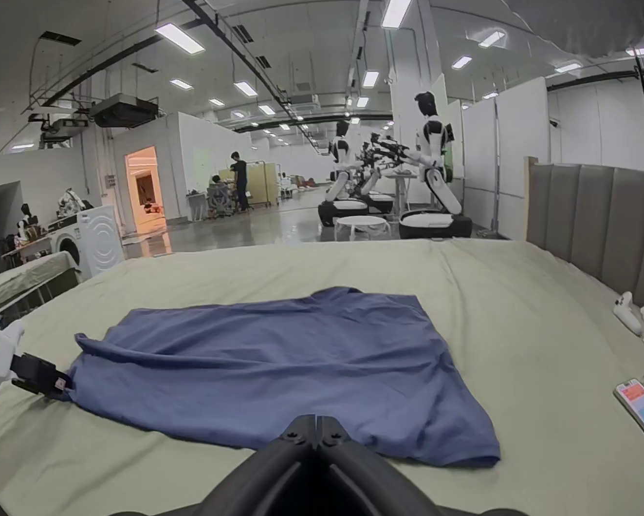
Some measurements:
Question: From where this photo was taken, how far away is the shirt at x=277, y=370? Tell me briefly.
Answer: Roughly 33.8 cm from the viewpoint.

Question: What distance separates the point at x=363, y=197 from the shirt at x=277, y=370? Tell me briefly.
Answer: About 476.7 cm apart.

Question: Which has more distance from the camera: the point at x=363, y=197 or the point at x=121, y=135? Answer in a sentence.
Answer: The more distant is the point at x=121, y=135.

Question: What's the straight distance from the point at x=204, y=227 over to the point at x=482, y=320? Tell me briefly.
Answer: Somewhere around 619.9 cm.

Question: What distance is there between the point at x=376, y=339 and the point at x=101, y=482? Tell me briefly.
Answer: Around 40.7 cm.

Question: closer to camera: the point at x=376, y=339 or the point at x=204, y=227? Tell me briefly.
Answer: The point at x=376, y=339, it seems.

